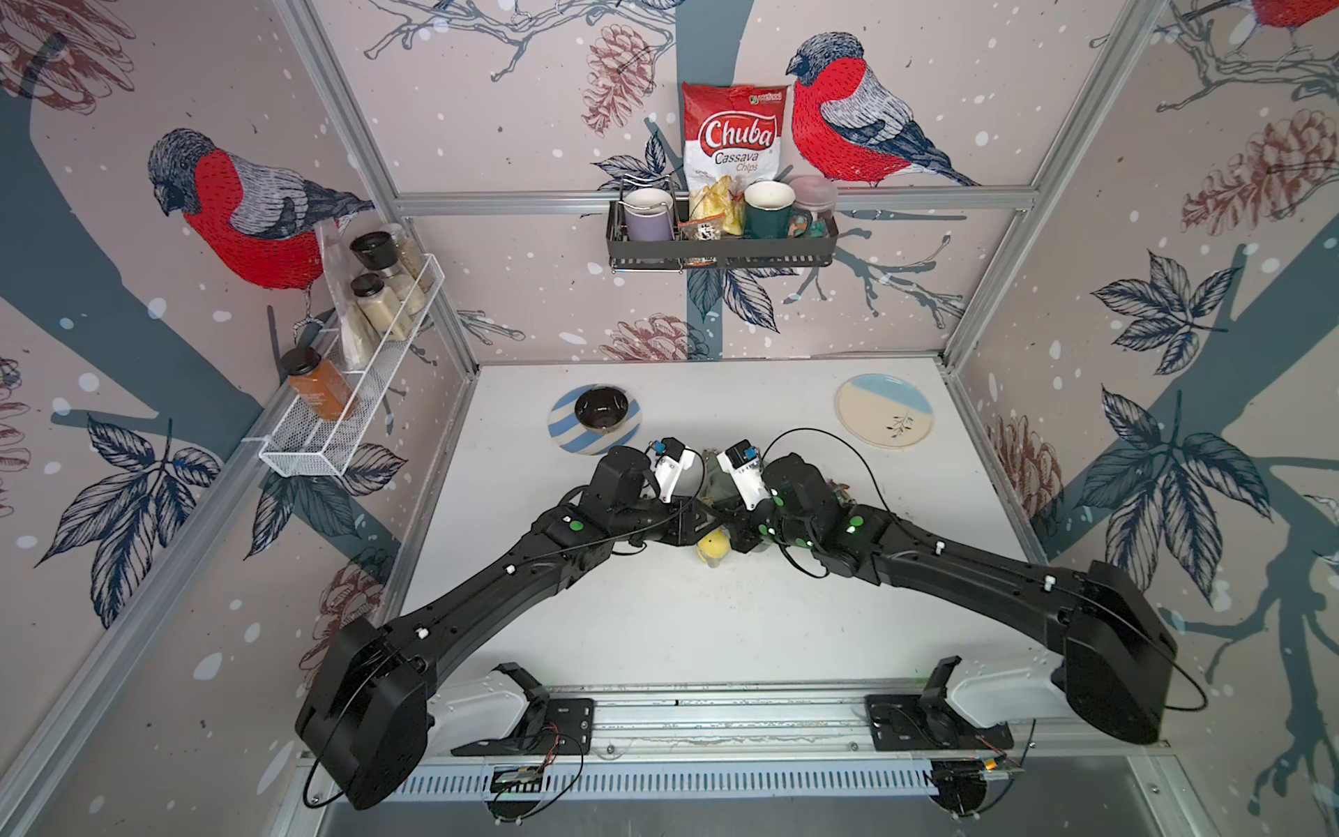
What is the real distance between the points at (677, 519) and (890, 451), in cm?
58.8
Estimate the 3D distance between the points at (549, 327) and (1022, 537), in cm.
109.1
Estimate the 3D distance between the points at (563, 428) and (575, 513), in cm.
48.5
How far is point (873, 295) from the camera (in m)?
1.186
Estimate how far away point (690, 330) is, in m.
1.241
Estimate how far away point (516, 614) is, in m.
0.522
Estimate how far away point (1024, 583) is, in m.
0.468
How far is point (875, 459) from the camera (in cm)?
106.7
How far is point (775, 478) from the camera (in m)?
0.625
